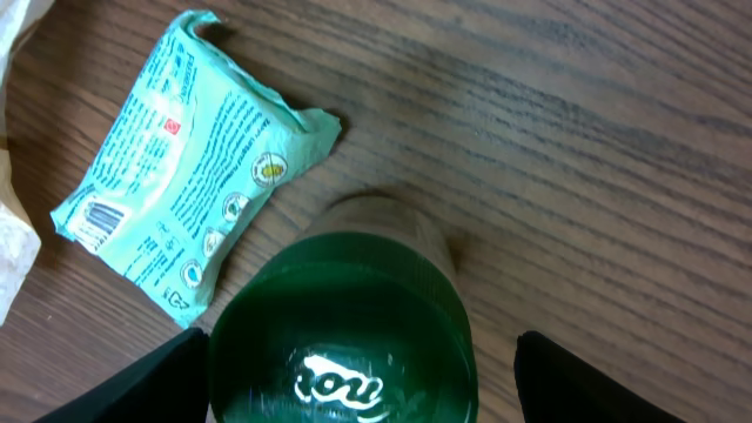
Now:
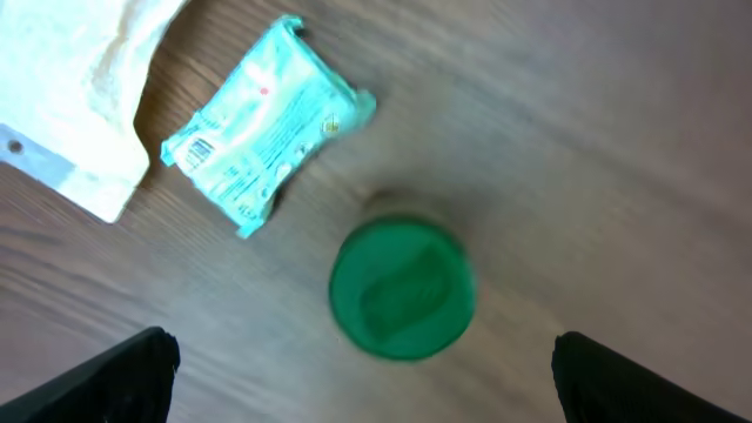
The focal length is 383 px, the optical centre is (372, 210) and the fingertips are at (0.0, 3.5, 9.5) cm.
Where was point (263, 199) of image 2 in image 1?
[192, 281]
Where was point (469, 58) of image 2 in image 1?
[473, 40]
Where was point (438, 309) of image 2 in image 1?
out of view
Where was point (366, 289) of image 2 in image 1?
out of view
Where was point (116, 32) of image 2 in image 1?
out of view
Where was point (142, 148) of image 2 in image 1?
[23, 225]
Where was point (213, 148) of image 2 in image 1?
[119, 214]
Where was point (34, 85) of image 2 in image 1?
out of view
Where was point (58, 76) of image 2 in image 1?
out of view
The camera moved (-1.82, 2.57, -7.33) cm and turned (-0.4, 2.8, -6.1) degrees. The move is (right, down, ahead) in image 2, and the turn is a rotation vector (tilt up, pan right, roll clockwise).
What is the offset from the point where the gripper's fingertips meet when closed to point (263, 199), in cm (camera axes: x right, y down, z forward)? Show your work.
In image 1: (192, 281)
Lens distortion: small
With the camera's turn undone = (192, 281) rotated by (0.4, -2.8, 6.1) degrees = (162, 259)
Disparity in x = 162 - 263 = -101 px
Pixels from centre = 162 - 372 = -210 px
Depth = (focal length * move right - pixels from centre * move ahead) / disparity = (383 * (-1.82) - (-210) * (-7.33)) / (-101) = (-697.06 - 1539.3) / (-101) = -2236.36 / (-101) = 22.1 cm
Right of the camera = (x - centre x) * depth / focal length = (263 - 372) * 22.1 / 383 = -6.3 cm
Down from the camera = (y - centre y) * depth / focal length = (199 - 210) * 22.1 / 383 = -0.6 cm
Offset = (right, down, depth) - fingertips = (-6.3, -0.6, 22.1) - (0.0, 3.5, 9.5) = (-6.3, -4.1, 12.6) cm
Between the fingers? no
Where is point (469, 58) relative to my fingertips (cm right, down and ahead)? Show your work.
In image 1: (473, 40)
Lens distortion: small
With the camera's turn undone = (473, 40) rotated by (0.4, -2.8, 6.1) degrees = (471, 50)
Disparity in y = 50 - 58 = -8 px, too small to triangulate
Depth by eye ≈ 22.3 cm
Right of the camera = (x - centre x) * depth / focal length = (469 - 372) * 22.3 / 383 = 5.6 cm
Down from the camera = (y - centre y) * depth / focal length = (58 - 210) * 22.3 / 383 = -8.9 cm
Offset = (right, down, depth) - fingertips = (5.6, -8.9, 22.3) - (0.0, 3.5, 9.5) = (5.6, -12.4, 12.8) cm
Between the fingers? no
